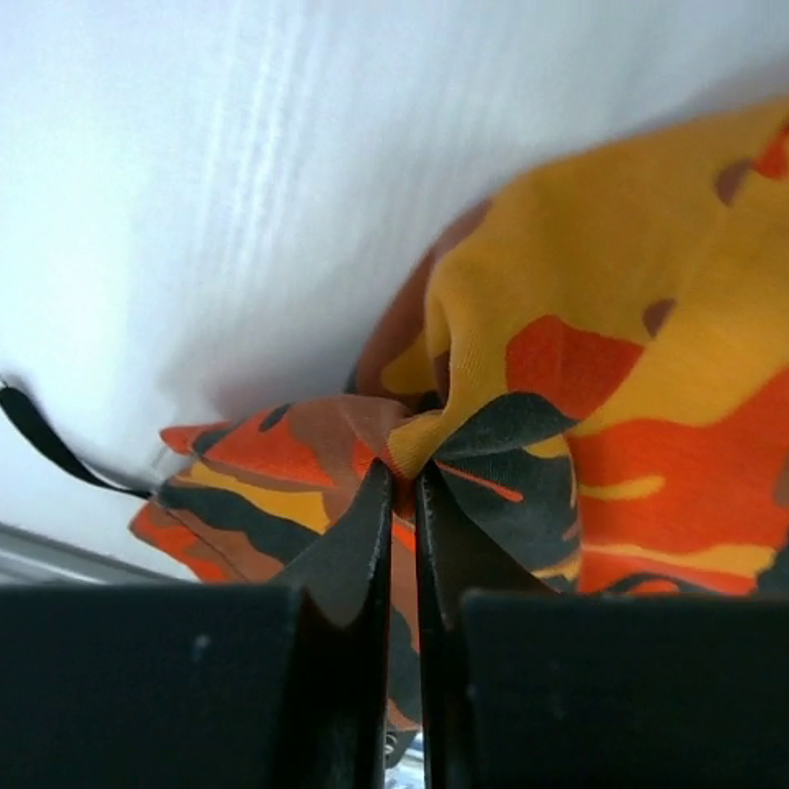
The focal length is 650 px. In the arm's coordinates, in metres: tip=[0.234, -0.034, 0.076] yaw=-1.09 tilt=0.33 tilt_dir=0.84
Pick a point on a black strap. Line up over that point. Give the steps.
Black strap: pixel (15, 403)
Spot straight below the gripper: (423, 373)
Offset right in the picture ≈ -0.156 m
Offset up in the picture ≈ -0.037 m
Picture right, in the arm's axes = (cos(yaw), sin(yaw)) = (cos(-1.09), sin(-1.09)) = (0.462, -0.887)
Picture up, in the arm's axes = (-sin(yaw), cos(yaw)) = (0.887, 0.462)
Move = offset right × picture right + offset up × picture up = -0.156 × (0.462, -0.887) + (-0.037) × (0.887, 0.462) = (-0.105, 0.121) m
Target = tip + move = (0.234, -0.034) + (-0.105, 0.121) = (0.129, 0.087) m
Distance to move = √((-0.105)² + 0.121²) = 0.160 m
Lined up to begin with (within 0.02 m)? 0.160 ≥ 0.02, so no
